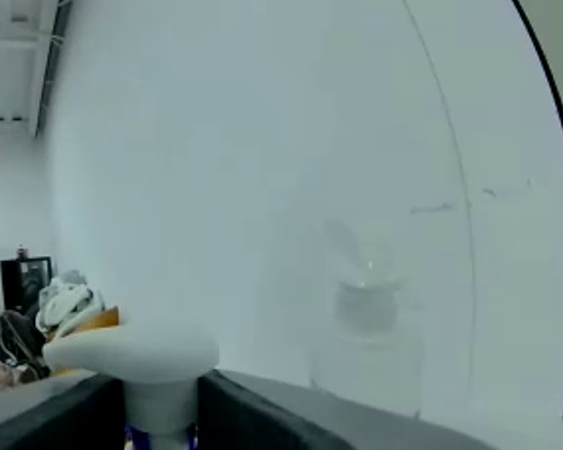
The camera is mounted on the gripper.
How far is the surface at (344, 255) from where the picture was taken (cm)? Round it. 37cm
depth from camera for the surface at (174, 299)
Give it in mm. 672mm
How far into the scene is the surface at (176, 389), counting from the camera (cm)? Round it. 9cm
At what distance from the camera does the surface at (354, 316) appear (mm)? 361mm
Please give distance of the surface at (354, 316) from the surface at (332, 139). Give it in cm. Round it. 21cm
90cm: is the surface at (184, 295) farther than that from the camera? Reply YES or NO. NO
